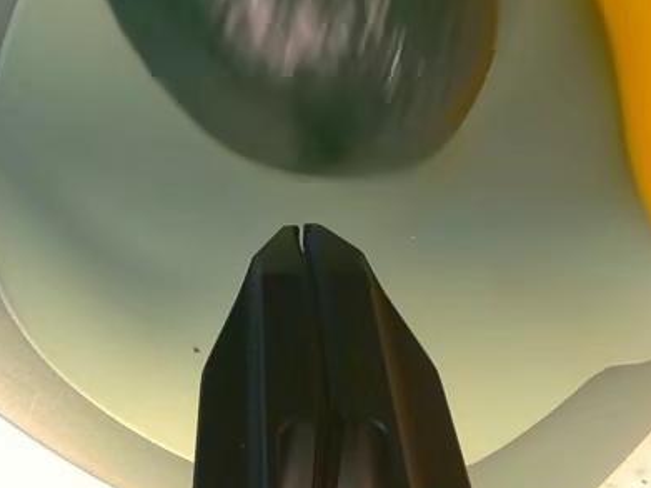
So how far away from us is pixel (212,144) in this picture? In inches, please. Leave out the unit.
5.9
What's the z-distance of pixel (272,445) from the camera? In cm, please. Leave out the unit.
7.8
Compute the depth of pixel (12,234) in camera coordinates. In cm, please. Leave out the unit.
15.1
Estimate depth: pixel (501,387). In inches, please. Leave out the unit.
7.1
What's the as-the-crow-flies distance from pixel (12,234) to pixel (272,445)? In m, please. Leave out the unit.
0.104
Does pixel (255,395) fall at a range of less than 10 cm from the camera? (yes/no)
Yes.
